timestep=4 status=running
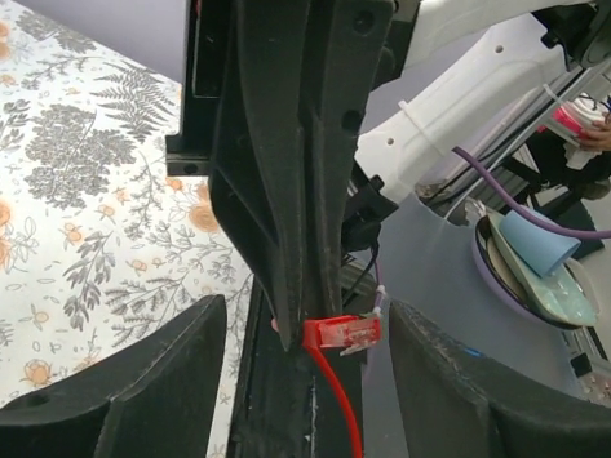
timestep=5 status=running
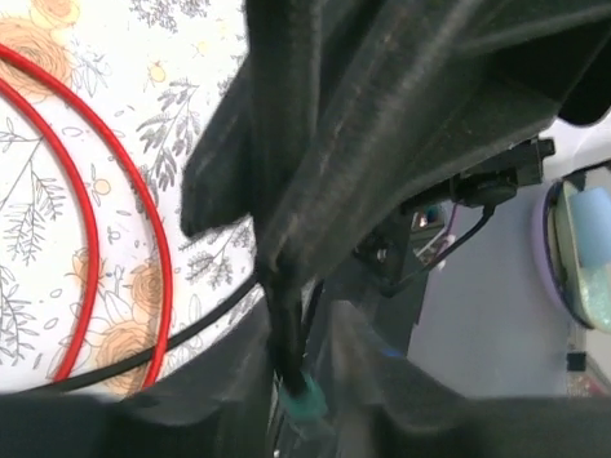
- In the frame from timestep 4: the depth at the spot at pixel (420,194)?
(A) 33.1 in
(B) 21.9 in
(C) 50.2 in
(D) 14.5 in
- A
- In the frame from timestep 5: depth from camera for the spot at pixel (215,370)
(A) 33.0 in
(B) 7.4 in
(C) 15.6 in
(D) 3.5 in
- D
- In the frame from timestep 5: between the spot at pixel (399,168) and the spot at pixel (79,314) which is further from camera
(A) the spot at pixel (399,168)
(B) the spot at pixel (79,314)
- B
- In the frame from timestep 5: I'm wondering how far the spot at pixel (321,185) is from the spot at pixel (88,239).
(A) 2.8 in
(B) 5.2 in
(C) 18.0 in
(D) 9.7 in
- D
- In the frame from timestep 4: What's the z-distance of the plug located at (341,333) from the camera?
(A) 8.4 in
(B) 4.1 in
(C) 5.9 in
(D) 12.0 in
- C
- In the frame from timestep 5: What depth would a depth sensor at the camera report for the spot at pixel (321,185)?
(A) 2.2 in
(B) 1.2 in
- A
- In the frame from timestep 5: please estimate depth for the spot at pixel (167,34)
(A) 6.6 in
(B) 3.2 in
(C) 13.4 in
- C
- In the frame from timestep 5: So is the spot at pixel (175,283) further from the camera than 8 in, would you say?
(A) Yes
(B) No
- A
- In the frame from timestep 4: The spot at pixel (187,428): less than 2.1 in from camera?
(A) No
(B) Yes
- A
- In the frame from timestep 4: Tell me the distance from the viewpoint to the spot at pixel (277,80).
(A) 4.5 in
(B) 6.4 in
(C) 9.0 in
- B
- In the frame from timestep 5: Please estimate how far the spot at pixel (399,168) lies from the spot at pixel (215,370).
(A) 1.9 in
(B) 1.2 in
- A
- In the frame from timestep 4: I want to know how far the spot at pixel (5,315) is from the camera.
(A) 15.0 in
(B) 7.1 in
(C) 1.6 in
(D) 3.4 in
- A
